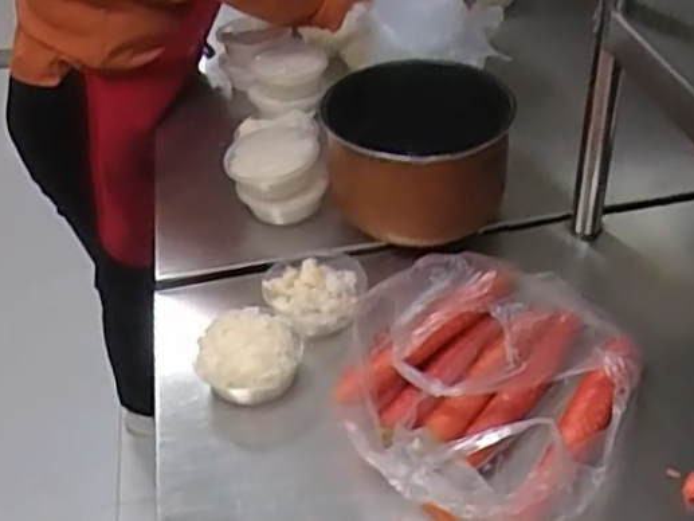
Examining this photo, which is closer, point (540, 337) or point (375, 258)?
point (540, 337)

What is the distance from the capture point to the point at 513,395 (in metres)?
0.785

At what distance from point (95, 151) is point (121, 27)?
0.628 feet

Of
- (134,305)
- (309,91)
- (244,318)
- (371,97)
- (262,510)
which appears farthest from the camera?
(134,305)

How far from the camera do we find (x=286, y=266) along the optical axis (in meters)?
0.958

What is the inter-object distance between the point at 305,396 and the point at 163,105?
609 millimetres

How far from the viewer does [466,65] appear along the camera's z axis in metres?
1.032

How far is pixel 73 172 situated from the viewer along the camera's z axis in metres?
1.373

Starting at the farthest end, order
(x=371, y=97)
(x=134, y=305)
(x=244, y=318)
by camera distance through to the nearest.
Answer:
(x=134, y=305) > (x=371, y=97) > (x=244, y=318)

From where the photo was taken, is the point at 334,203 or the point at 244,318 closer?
the point at 244,318

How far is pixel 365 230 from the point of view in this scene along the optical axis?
1.050m

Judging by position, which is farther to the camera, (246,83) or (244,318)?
(246,83)

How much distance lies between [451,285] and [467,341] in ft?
0.258

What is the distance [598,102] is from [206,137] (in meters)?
0.591

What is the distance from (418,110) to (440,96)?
0.032 metres

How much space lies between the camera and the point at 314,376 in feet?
2.919

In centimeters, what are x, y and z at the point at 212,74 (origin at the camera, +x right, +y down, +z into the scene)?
(-21.5, -29.9, 138.3)

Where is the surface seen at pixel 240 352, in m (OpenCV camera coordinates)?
(-0.104, 0.090, 0.842)

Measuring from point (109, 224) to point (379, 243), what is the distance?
547 millimetres

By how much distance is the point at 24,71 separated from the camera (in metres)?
1.224

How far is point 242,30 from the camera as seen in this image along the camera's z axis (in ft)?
4.306

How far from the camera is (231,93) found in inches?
51.28

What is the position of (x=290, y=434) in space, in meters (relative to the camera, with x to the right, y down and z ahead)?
(-0.054, 0.168, 0.828)
